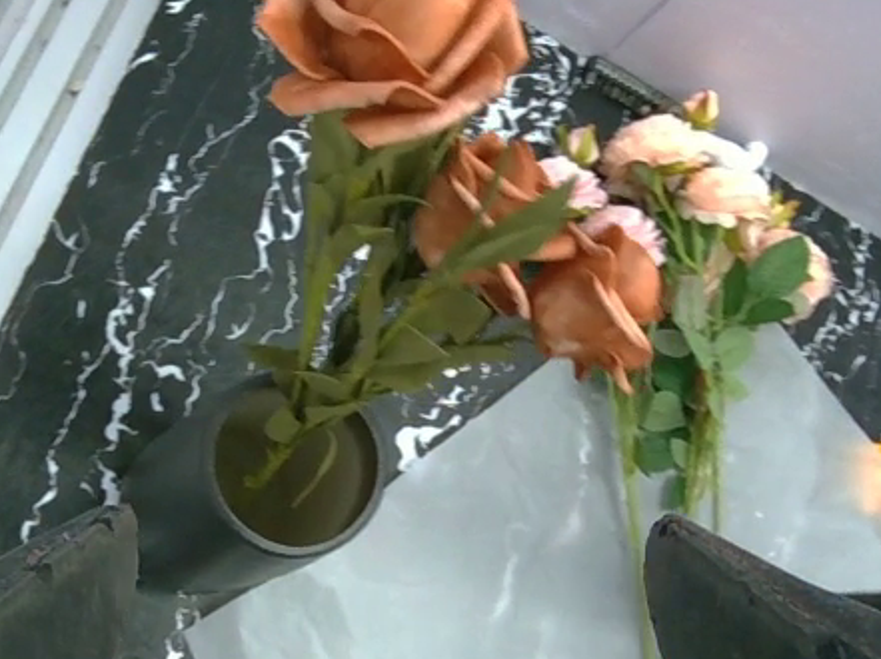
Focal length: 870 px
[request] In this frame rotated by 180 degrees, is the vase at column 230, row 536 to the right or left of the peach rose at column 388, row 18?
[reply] right
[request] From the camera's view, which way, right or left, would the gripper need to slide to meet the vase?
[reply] left
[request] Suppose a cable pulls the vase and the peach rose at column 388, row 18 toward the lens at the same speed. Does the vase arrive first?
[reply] no
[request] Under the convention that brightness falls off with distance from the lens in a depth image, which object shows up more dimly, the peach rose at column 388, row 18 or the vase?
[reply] the vase
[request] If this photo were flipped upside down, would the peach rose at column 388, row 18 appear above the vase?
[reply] no
